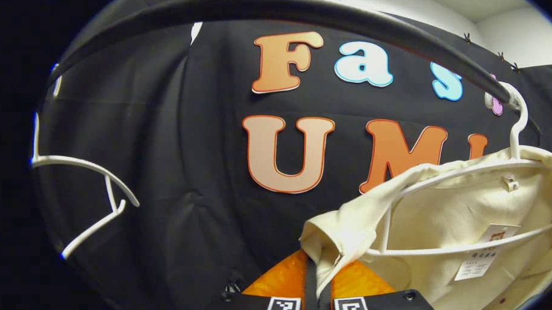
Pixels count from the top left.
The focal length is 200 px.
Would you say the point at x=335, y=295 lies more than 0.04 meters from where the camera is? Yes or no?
Yes.

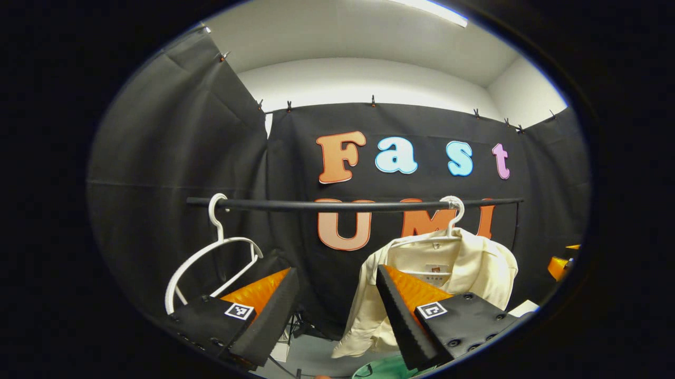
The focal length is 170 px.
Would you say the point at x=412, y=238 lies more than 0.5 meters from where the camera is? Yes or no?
No.

